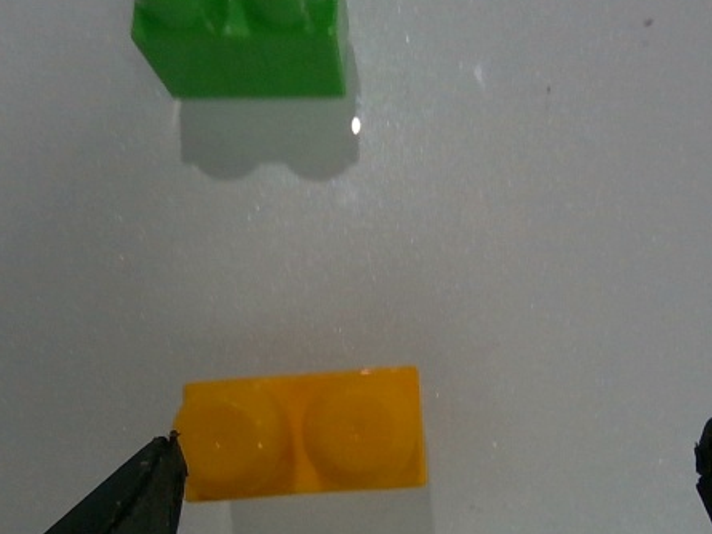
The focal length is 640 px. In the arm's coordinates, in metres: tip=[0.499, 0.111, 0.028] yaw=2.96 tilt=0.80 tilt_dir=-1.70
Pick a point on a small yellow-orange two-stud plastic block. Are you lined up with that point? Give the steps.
Small yellow-orange two-stud plastic block: pixel (304, 435)
Spot straight below the gripper: (408, 441)
Error right in the image ≈ -0.026 m
Error up in the image ≈ 0.001 m
Image right, in the arm's axes = (cos(yaw), sin(yaw)) = (cos(2.96), sin(2.96)) = (-0.984, 0.181)
Image up, in the arm's axes = (-sin(yaw), cos(yaw)) = (-0.181, -0.984)
Move = error right × image right + error up × image up = -0.026 × (-0.984, 0.181) + 0.001 × (-0.181, -0.984) = (0.025, -0.006) m
New position = tip + move = (0.499, 0.111) + (0.025, -0.006) = (0.524, 0.105) m
Distance to move = √(0.025² + (-0.006)²) = 0.026 m
Lined up (within 0.02 m)? 0.026 ≥ 0.02, so no
